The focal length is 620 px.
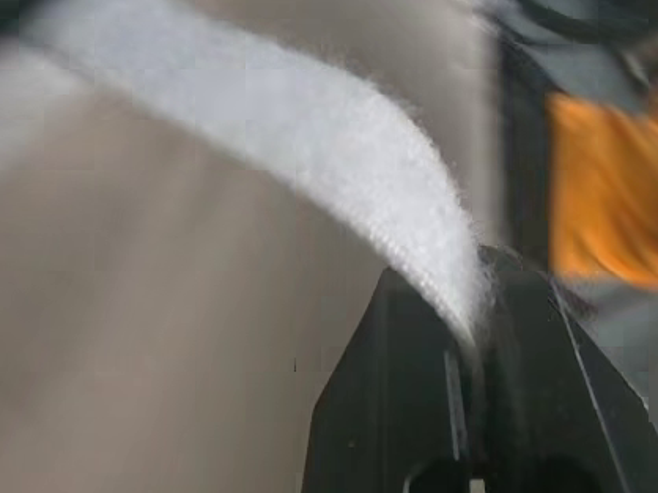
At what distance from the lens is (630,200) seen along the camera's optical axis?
91.1 centimetres

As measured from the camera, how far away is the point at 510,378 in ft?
0.20

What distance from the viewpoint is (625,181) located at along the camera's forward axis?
0.91m

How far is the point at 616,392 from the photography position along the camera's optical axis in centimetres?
6.1

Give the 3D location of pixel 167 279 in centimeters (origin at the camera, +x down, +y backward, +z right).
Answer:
(0.6, -11.9, -3.0)

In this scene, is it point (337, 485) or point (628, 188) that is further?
point (628, 188)

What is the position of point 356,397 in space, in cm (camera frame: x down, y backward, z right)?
(1.5, -6.3, 0.3)

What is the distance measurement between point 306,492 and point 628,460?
1.22 inches

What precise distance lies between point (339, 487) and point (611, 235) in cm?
95.9

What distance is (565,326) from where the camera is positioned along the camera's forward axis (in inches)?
2.66

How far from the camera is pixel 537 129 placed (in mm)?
913

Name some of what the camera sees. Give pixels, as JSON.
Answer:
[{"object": "white strap", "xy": [285, 120]}]

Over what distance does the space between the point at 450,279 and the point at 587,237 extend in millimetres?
923

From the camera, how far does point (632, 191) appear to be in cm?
91.0

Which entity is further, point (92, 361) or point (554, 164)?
point (554, 164)

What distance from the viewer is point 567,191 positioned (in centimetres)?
91.5

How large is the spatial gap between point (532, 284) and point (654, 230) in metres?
0.96
